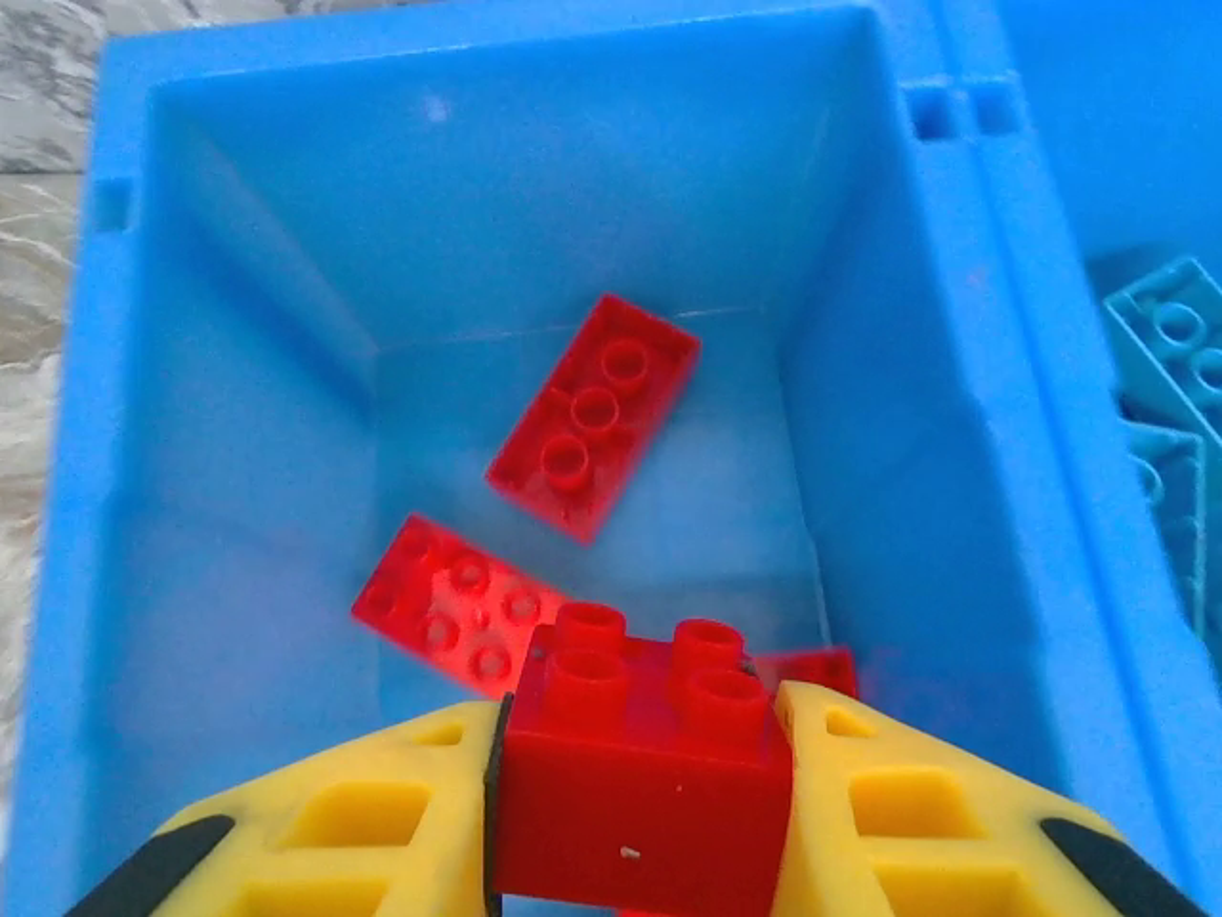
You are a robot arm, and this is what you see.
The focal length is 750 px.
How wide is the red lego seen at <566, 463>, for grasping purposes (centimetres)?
3.2 centimetres.
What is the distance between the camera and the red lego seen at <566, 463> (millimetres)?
205 millimetres.
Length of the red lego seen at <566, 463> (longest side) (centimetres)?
6.3 centimetres.
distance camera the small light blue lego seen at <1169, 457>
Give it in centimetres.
19.6 centimetres.
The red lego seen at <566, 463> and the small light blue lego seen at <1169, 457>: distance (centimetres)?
16.0 centimetres.
